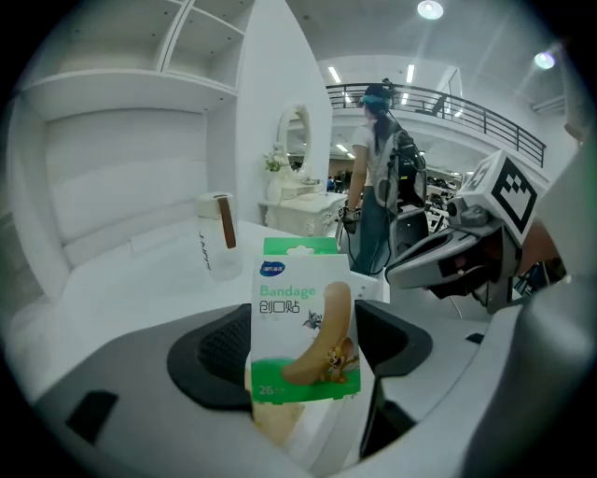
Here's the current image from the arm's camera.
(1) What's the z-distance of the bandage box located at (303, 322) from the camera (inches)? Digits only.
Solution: 3.1
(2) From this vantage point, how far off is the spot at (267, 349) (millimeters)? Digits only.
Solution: 70
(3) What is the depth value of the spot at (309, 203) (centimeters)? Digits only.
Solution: 98.3
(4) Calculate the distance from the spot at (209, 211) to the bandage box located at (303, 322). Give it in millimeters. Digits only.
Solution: 204
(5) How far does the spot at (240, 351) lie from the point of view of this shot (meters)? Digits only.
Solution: 0.064
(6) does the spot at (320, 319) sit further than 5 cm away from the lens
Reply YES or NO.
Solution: YES
